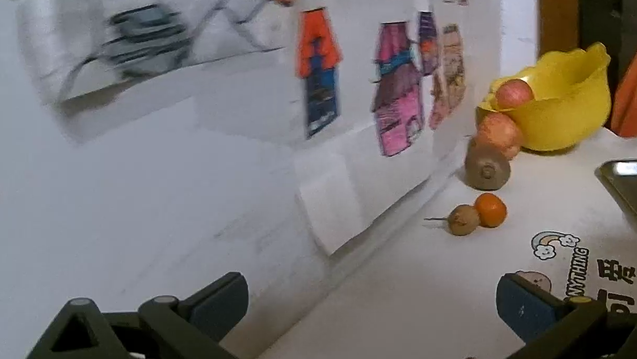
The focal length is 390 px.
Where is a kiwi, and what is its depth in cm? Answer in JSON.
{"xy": [487, 166], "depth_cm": 41.8}
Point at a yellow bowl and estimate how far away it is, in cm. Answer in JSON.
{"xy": [571, 105], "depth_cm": 45.2}
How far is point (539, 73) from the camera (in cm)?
60.3
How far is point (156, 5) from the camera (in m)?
0.135
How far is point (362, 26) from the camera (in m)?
0.267
